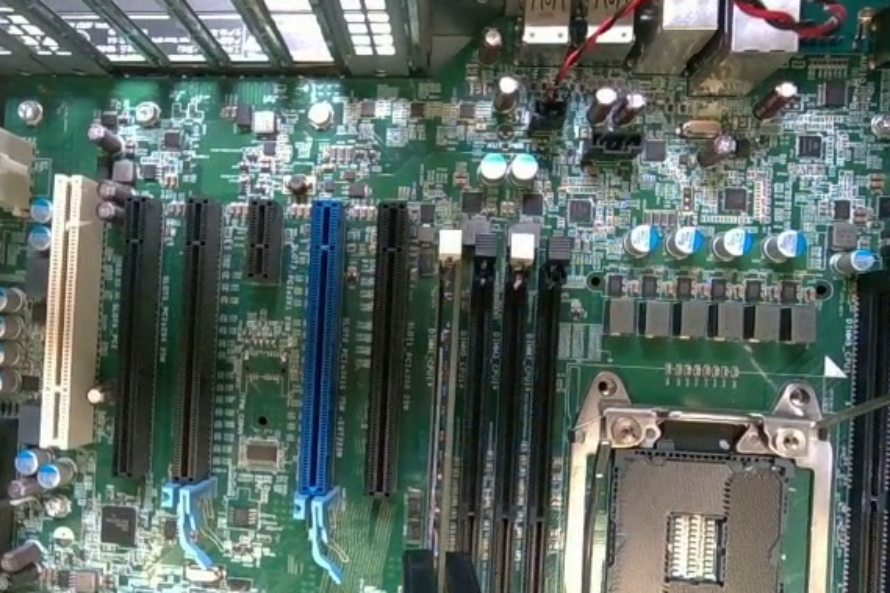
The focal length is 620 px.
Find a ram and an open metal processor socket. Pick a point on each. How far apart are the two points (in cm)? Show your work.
Ram: pixel (440, 426), depth: about 19.3 cm
Open metal processor socket: pixel (687, 526), depth: about 18.5 cm
Gap across the image: about 8.0 cm
Depth gap = 19.3 - 18.5 = 0.8 cm
Total distance = sqrt(gap across the image^2 + depth gap^2) = sqrt(8.0^2 + 0.8^2) = 8.0 cm
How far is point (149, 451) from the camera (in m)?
0.200
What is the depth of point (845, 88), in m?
0.184
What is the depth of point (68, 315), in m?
0.192
